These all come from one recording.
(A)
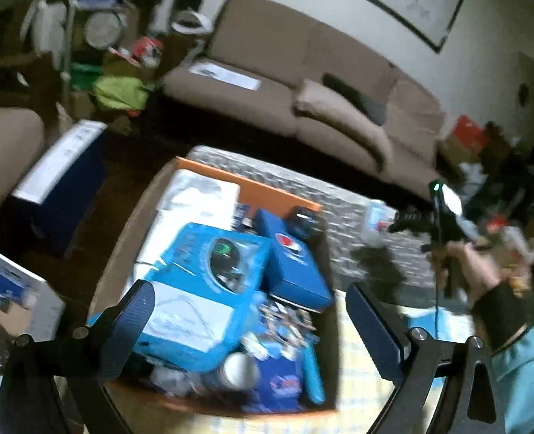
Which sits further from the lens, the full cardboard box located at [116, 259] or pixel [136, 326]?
Probably the full cardboard box located at [116, 259].
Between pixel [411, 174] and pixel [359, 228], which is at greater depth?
Pixel [411, 174] is deeper.
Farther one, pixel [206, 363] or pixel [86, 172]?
Pixel [86, 172] is further.
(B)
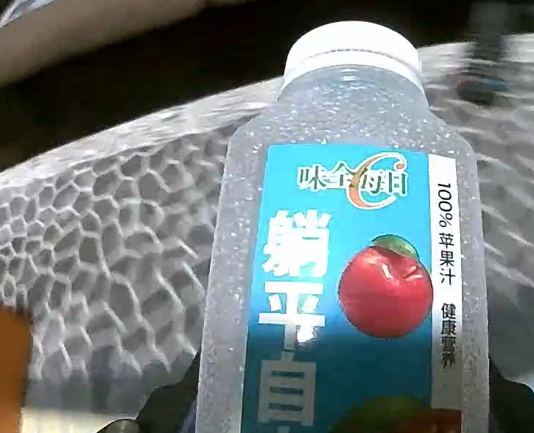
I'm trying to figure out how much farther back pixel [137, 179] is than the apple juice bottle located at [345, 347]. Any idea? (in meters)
I'd say 0.362 meters.
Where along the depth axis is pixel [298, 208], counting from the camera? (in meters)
I'd say 0.090 meters.
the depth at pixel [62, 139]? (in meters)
Maybe 1.171 meters.
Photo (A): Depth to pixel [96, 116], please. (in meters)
Roughly 0.943 meters from the viewpoint.
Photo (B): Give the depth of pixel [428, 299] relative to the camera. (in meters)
The depth is 0.079 meters.
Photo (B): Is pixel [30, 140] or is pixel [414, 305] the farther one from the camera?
pixel [30, 140]
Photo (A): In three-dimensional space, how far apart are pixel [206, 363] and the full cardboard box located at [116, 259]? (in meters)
Approximately 0.133 meters.
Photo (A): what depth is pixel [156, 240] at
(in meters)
Somewhere near 0.231 meters.
